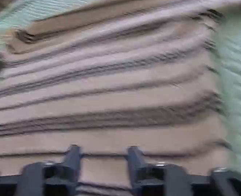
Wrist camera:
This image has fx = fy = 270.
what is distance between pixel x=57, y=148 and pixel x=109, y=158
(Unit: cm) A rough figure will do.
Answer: 6
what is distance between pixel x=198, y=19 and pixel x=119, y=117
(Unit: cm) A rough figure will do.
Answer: 18
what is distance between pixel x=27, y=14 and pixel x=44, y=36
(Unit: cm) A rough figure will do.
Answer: 37
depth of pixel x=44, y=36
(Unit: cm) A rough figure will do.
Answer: 55
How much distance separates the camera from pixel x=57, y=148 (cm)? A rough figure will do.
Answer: 27
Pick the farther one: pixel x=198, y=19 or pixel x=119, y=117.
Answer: pixel x=198, y=19
